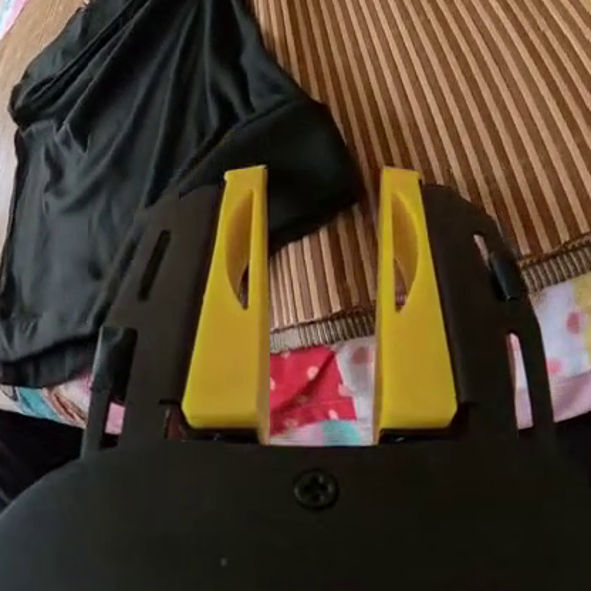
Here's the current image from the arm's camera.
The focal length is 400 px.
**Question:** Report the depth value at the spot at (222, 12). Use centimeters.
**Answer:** 23.3 cm

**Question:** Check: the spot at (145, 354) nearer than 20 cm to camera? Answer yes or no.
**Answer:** Yes

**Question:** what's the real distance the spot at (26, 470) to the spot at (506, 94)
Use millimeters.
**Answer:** 693 mm

